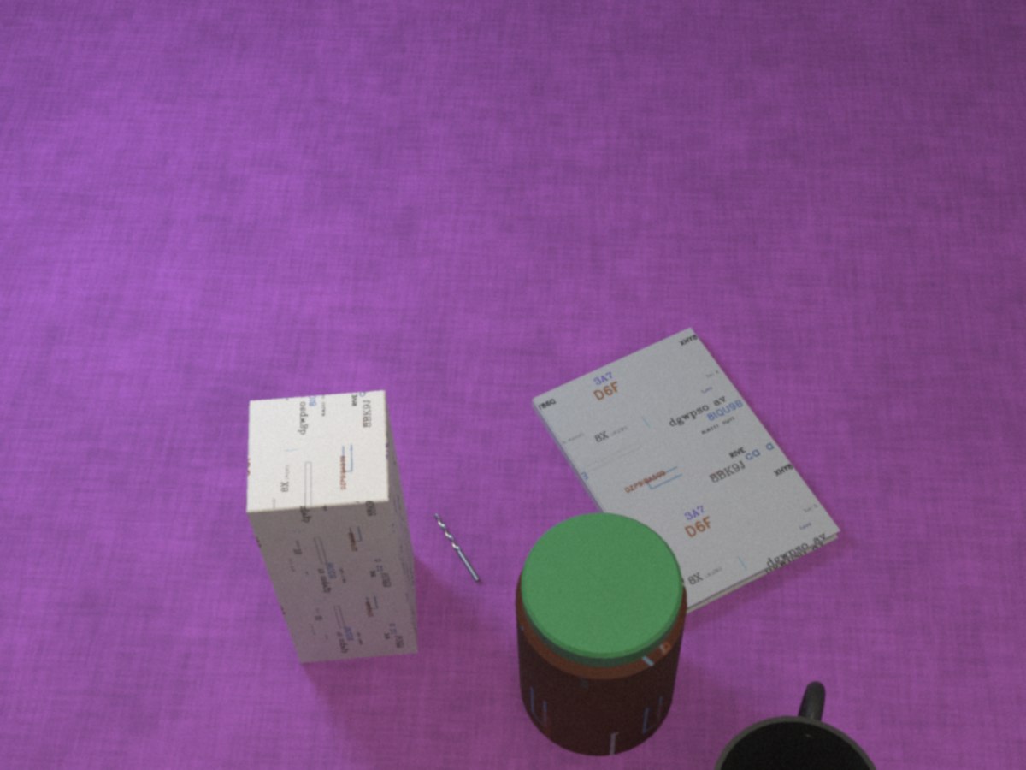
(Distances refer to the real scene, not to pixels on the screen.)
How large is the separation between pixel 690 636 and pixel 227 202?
0.470m

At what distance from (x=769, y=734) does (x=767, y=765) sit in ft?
0.155

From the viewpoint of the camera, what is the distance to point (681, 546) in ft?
2.984

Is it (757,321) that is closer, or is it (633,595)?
(633,595)

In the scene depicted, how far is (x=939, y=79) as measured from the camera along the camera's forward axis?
3.737 ft

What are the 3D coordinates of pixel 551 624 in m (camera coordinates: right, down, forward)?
(0.020, 0.120, 0.746)

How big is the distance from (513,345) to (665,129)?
228mm

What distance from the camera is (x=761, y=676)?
2.859ft

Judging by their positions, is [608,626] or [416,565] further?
[416,565]

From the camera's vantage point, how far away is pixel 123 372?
1.006 m

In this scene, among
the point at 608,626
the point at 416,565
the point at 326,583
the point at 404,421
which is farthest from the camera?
the point at 404,421

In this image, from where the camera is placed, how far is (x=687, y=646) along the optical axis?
883mm

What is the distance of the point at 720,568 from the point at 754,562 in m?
0.021

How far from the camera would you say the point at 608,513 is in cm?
78.1

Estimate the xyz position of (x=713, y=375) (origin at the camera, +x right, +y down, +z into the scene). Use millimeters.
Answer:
(132, -6, 980)

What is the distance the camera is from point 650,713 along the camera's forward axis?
0.812 m

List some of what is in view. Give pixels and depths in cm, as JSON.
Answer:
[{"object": "box", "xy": [333, 524], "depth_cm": 74.8}, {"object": "jar", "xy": [599, 632], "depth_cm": 74.3}]

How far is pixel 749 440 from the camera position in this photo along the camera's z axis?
951 mm
